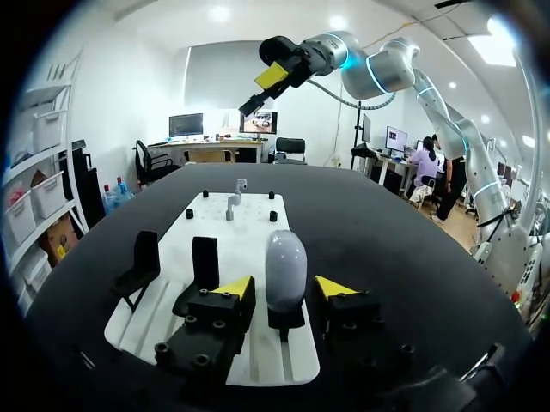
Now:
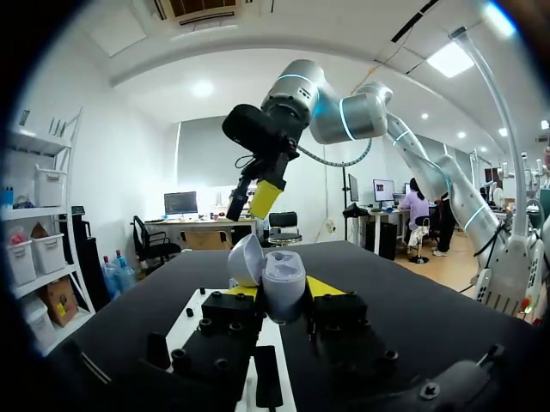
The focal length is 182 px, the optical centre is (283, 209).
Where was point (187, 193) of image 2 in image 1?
[194, 115]
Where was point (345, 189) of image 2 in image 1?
[358, 127]
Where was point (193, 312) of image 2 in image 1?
[192, 215]
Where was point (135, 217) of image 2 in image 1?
[138, 142]
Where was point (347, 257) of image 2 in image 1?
[358, 183]
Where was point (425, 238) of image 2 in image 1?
[427, 199]
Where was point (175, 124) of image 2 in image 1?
[185, 48]
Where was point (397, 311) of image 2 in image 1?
[408, 243]
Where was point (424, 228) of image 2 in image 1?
[428, 189]
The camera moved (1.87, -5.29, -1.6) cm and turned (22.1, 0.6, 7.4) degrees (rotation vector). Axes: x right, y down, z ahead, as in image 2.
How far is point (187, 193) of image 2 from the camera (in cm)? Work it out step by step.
Match in image 1: (194, 115)
Lens distortion: too large to triangulate
Depth ≈ 255.2 cm
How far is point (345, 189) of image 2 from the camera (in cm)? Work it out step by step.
Match in image 1: (358, 127)
Lens distortion: too large to triangulate
Depth ≈ 241.4 cm
